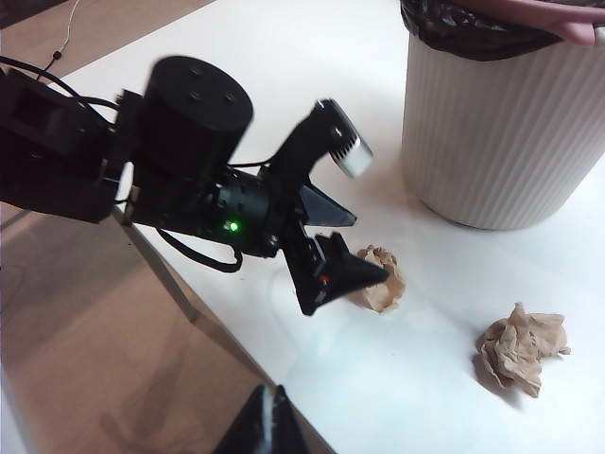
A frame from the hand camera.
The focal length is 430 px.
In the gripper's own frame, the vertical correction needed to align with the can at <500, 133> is 4 cm down.
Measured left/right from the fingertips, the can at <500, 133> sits 16 cm right.
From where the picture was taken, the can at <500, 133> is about 34 cm away.
